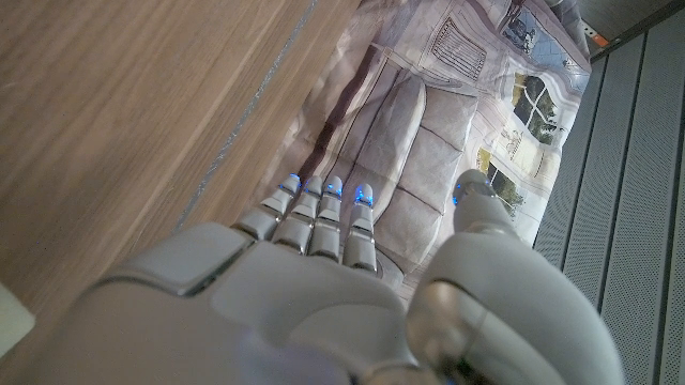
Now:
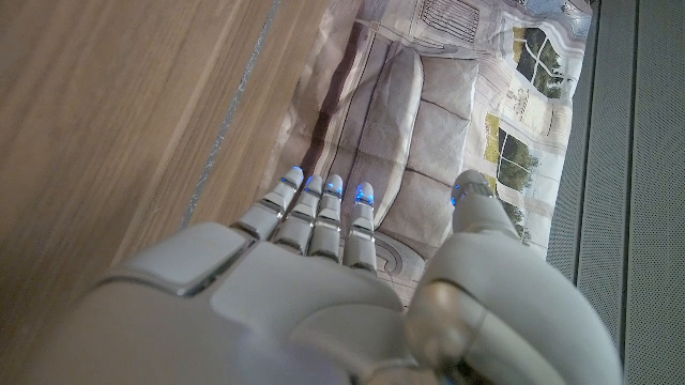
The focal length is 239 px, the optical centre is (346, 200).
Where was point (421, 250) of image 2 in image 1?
[401, 264]
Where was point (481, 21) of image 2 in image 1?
[486, 63]
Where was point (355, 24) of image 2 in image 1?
[370, 47]
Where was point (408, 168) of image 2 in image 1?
[399, 186]
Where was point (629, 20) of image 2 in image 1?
[631, 81]
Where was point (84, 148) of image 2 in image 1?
[132, 134]
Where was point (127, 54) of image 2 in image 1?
[175, 68]
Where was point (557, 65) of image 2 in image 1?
[552, 114]
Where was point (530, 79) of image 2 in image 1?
[525, 123]
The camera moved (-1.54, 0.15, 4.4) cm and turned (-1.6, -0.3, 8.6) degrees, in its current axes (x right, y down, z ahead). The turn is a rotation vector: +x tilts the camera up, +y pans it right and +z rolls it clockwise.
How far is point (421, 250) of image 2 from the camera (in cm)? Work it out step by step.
In image 1: (401, 264)
Lens distortion: small
Corrected for the turn = (401, 264) rotated by (1.6, 0.3, -8.6) degrees = (410, 248)
Shift in x = 410 - 421 = -11 px
Pixels from centre = 410 - 346 = 64 px
Depth = (focal length × move right - pixels from centre × move ahead) / shift = (239 × (-1.54) - 64 × 4.4) / (-11) = (-368.06 - 281.6) / (-11) = -649.66 / (-11) = 59.1 cm
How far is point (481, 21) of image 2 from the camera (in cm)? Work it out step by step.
In image 1: (486, 63)
Lens distortion: small, but non-square pixels can throw off triangulation
Estimated depth ≈ 77.3 cm
